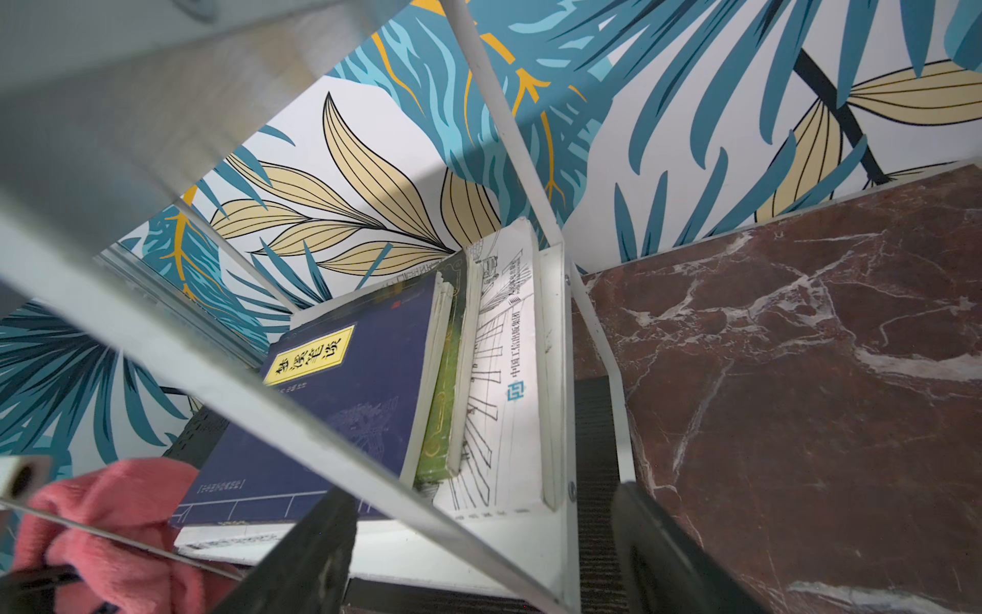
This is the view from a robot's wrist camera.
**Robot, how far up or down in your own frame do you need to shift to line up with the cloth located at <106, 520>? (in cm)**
Down: 14.8 cm

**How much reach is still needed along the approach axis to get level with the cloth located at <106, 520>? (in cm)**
8.8 cm

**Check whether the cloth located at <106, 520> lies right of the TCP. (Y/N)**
N

